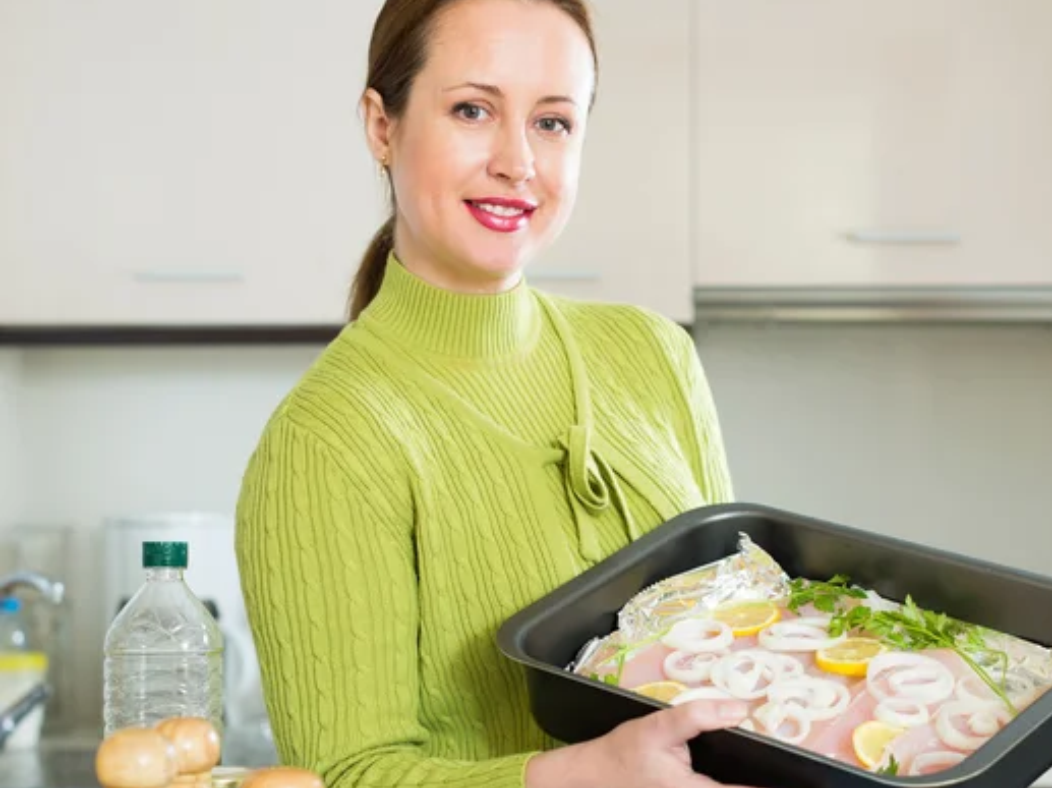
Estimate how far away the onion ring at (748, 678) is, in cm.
117.8
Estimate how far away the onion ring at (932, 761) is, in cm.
106.4
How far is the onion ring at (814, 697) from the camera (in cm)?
114.4
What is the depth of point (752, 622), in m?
1.267
